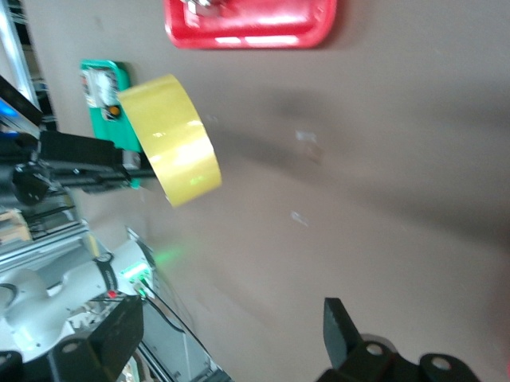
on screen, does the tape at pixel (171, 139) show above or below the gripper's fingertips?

Above.

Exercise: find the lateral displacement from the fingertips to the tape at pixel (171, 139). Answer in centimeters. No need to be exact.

6 centimeters to the left.

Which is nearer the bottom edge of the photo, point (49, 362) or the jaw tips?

Point (49, 362).

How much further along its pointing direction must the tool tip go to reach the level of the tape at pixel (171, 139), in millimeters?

Roughly 120 millimeters.

